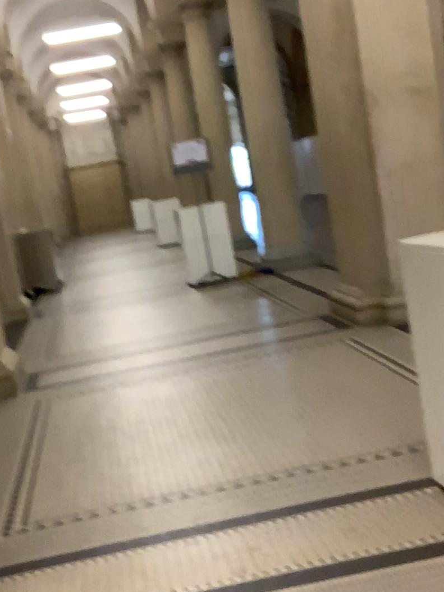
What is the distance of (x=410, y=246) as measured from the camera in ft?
10.5

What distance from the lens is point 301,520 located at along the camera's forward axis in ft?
11.4

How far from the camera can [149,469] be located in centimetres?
439

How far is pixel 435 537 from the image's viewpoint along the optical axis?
3.13 meters

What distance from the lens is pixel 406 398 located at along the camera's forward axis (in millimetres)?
4877

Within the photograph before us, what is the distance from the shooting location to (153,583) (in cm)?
315

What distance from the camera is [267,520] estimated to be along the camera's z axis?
11.6 feet

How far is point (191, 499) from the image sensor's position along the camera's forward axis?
391 centimetres

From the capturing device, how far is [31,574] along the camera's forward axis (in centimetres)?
338
